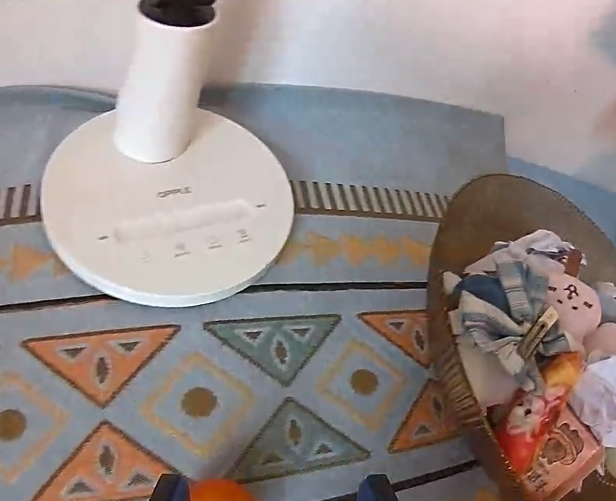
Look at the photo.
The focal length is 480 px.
Where along the depth axis is the surface at [205, 463], counting from the camera?
a) 14.4 cm b) 6.4 cm c) 9.6 cm d) 21.6 cm
Answer: d) 21.6 cm
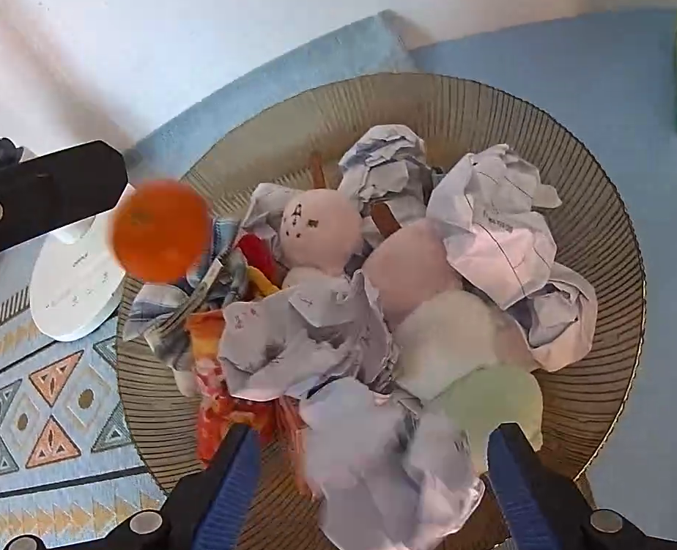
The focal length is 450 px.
Where along the depth axis is the surface at [403, 526], counting from the camera?
a) 7.0 cm b) 12.4 cm
Answer: b) 12.4 cm
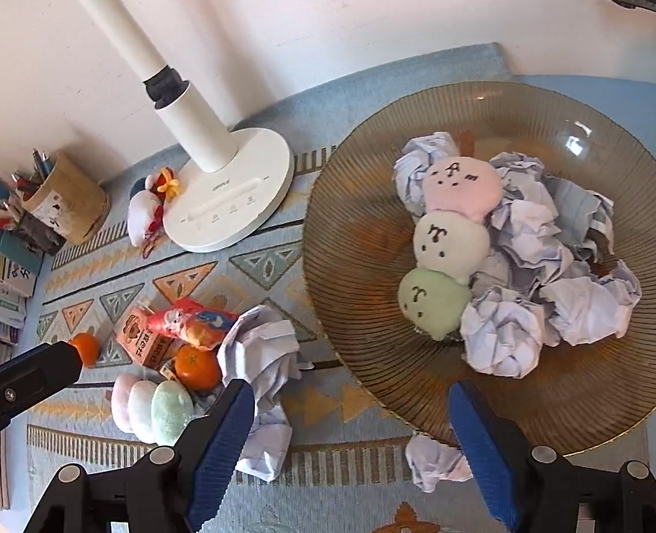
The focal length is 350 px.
Where along the depth axis is the surface at [585, 211], counting from the camera?
a) 17.6 cm b) 32.0 cm
Answer: a) 17.6 cm
